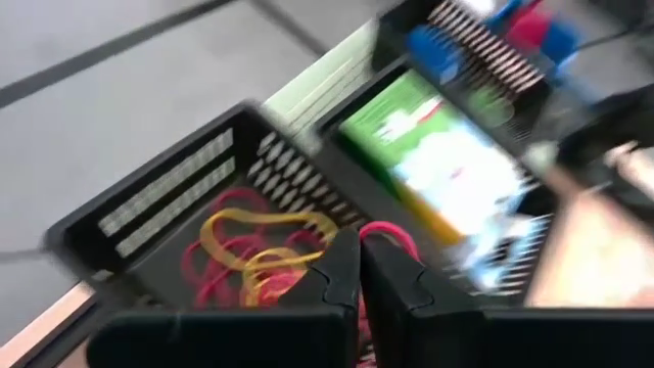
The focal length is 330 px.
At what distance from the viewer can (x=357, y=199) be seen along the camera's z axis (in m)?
0.18

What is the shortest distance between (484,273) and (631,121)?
1.518 ft

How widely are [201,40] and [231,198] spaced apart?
4.607 ft

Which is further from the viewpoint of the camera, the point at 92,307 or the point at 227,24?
the point at 227,24

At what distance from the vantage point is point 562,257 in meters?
0.49

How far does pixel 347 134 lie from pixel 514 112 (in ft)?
0.68

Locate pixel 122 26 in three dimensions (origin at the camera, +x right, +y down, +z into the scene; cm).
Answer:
(-81.9, -63.5, 129.1)

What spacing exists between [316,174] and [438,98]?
11.6cm

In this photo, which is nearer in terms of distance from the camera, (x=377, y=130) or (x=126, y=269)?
(x=126, y=269)

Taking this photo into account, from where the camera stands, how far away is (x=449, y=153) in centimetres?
20.9

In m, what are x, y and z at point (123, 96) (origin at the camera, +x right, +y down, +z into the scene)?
(-0.724, -0.317, 1.150)

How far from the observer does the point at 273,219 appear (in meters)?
0.20

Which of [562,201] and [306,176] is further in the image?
[562,201]

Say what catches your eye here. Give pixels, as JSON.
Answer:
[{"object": "red rubber band", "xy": [384, 225]}]

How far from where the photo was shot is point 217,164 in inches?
7.38

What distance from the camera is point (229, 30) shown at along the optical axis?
4.756ft

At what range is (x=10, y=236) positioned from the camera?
0.88 m

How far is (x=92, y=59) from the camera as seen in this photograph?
45.90 inches
